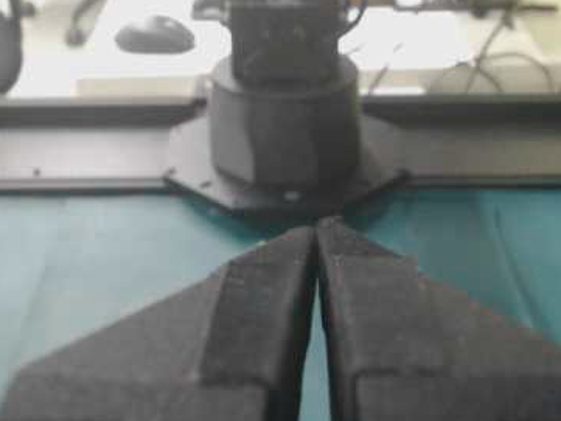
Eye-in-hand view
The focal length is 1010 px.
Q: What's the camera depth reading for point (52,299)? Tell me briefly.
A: Point (52,299) has a depth from the camera of 46.4 centimeters.
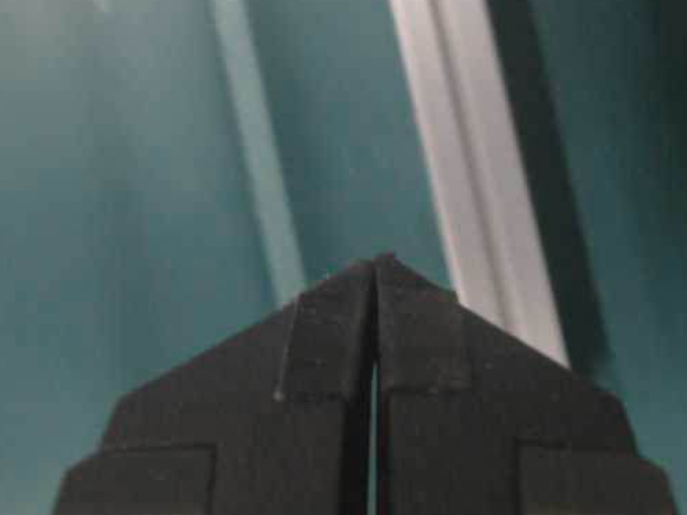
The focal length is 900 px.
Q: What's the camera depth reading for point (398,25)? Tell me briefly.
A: Point (398,25) has a depth from the camera of 34.7 centimeters.
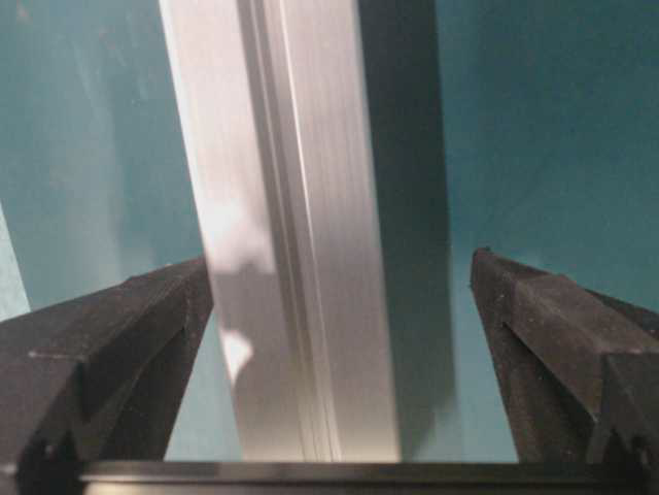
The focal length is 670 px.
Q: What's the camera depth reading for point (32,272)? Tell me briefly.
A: Point (32,272) has a depth from the camera of 16.7 centimeters.
